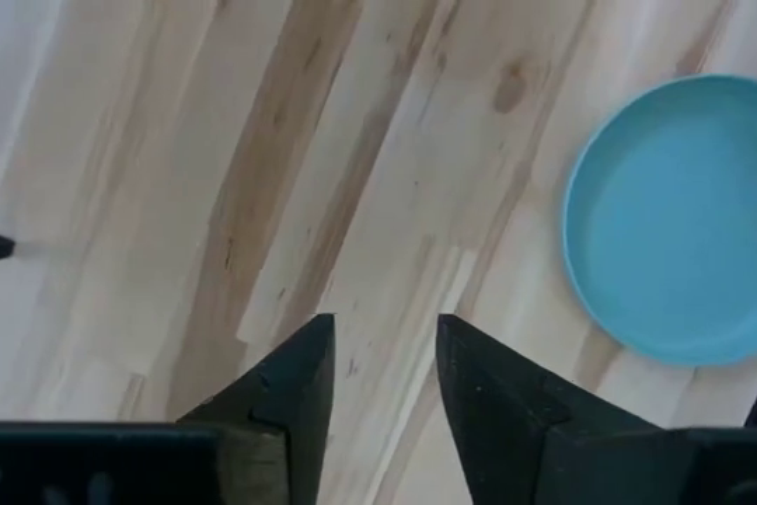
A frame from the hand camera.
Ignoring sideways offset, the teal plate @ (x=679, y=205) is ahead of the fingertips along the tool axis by 20.7 centimeters.
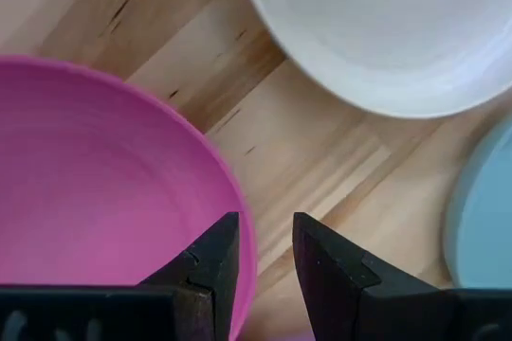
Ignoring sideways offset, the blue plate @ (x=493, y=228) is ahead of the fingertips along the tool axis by 10.4 centimeters.
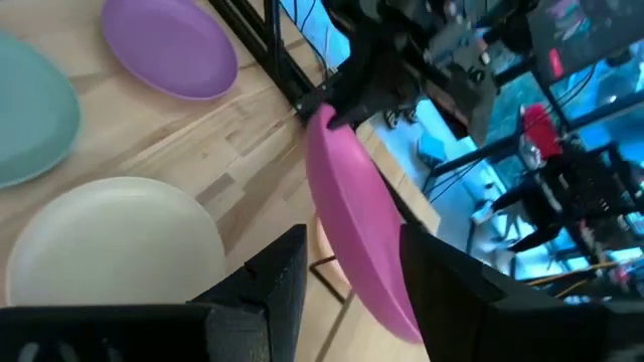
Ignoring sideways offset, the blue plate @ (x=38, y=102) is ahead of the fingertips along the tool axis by 27.7 centimeters.
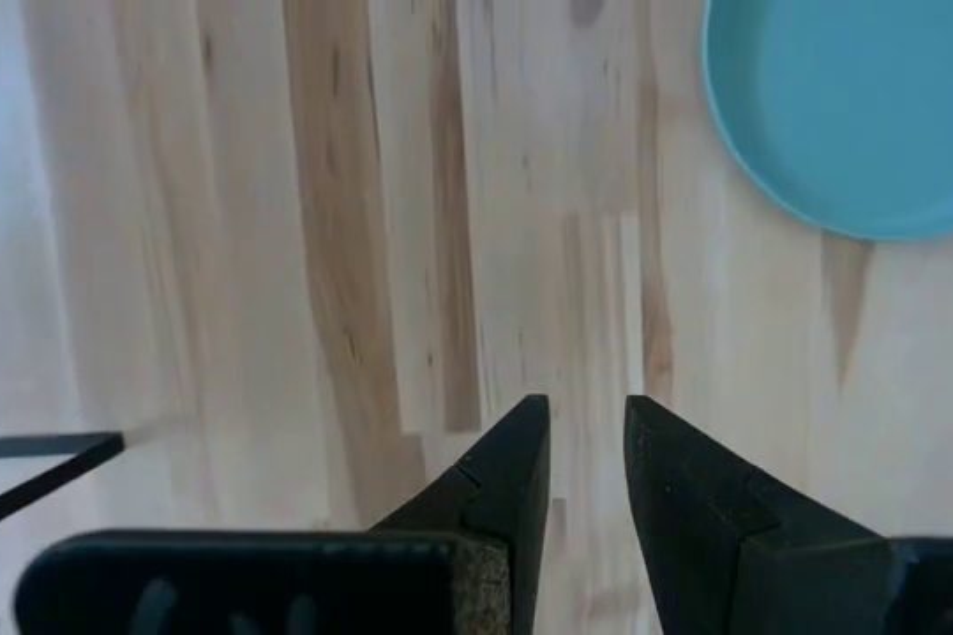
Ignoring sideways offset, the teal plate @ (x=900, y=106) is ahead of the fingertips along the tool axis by 21.1 centimeters.
